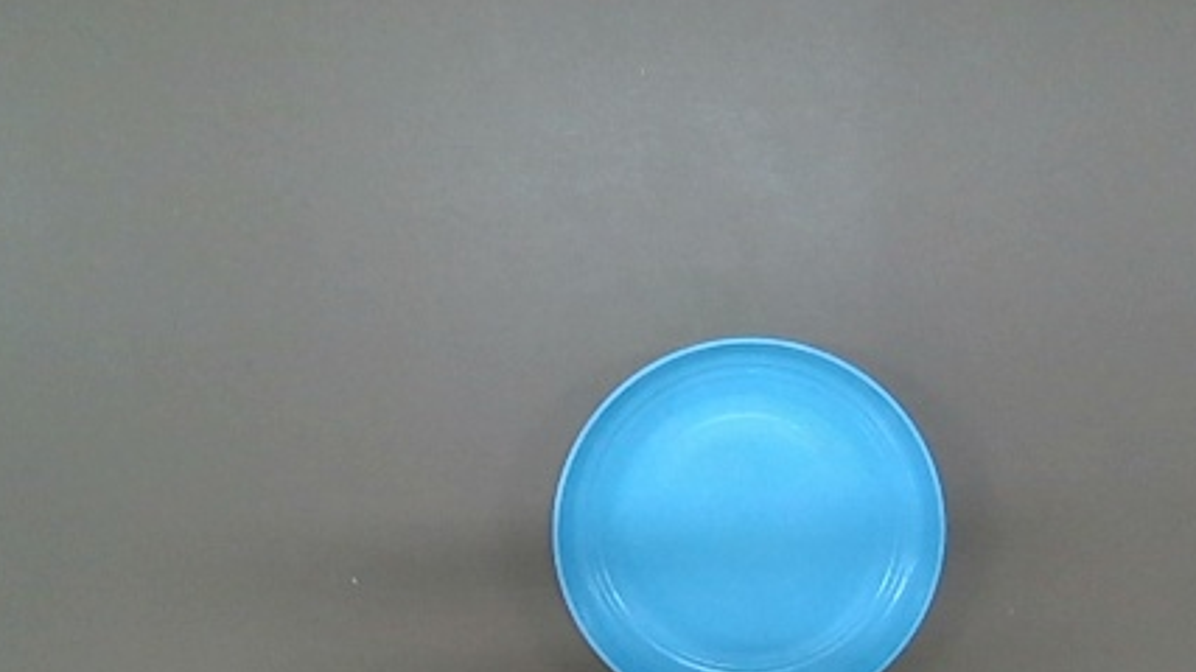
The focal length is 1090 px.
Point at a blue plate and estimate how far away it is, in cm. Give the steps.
Pixel: (749, 505)
Endpoints: (612, 667), (887, 392)
Apparent span = √((887 − 612)² + (667 − 392)²) = 389 px
Physical span ≈ 19.8 cm
Distance from the camera = focal length × physical span ÷ apparent span = 1090 × 19.8 ÷ 389 = 55.5 cm
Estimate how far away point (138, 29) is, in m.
0.55
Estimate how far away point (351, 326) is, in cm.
56.4
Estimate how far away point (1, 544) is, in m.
0.58
